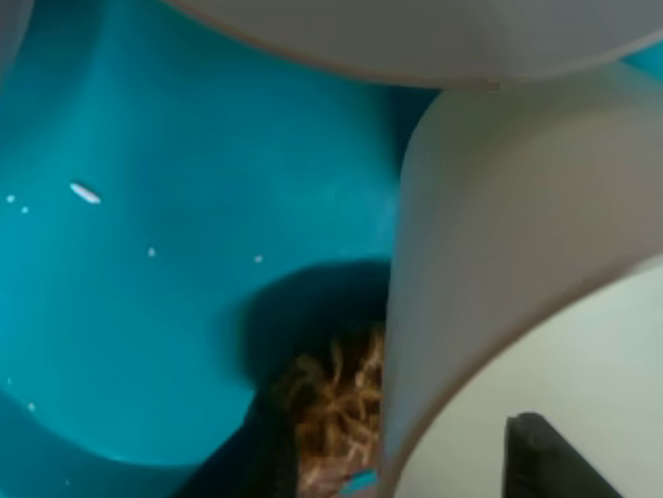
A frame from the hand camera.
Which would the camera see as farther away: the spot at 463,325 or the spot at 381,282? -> The spot at 381,282
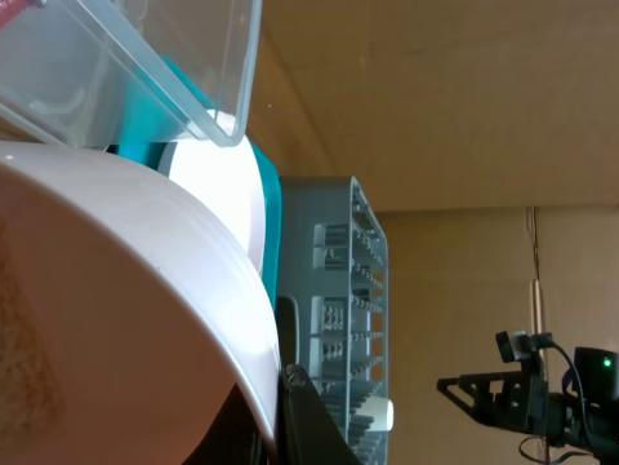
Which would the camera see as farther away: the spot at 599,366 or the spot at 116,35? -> The spot at 599,366
